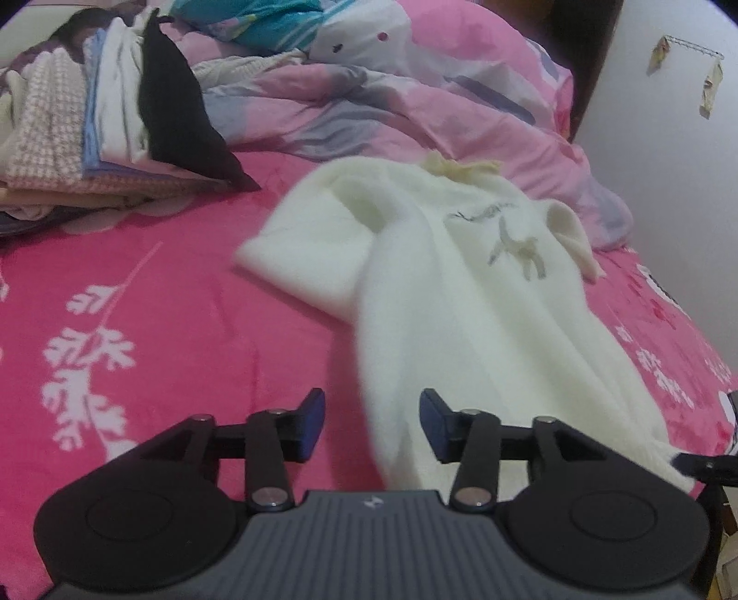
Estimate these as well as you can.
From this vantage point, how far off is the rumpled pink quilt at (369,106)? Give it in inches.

22.2 inches

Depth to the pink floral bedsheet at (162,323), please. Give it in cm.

21.1 centimetres

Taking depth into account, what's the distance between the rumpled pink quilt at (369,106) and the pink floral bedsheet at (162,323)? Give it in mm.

552 millimetres

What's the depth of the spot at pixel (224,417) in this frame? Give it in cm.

17.6 centimetres

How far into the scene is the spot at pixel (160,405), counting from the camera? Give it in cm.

16.6 centimetres

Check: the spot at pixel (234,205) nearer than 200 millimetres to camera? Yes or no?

no

